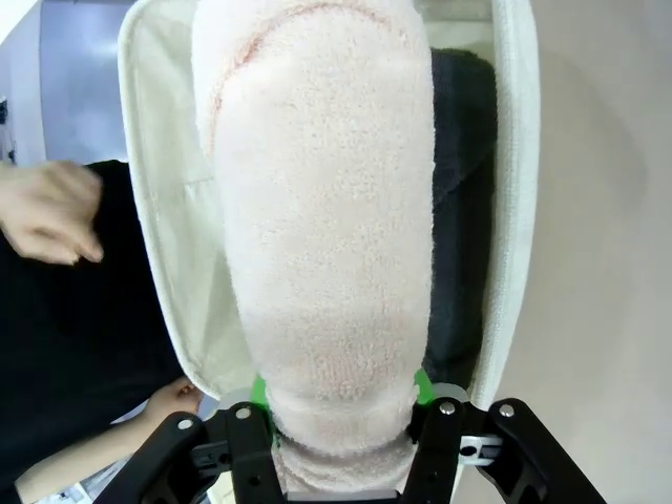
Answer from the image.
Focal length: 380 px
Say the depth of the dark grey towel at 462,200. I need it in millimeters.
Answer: 175 millimeters
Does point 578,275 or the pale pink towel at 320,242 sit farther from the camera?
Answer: point 578,275
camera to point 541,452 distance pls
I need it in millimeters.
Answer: 79 millimeters
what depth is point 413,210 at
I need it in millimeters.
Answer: 89 millimeters
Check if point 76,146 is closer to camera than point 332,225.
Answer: no
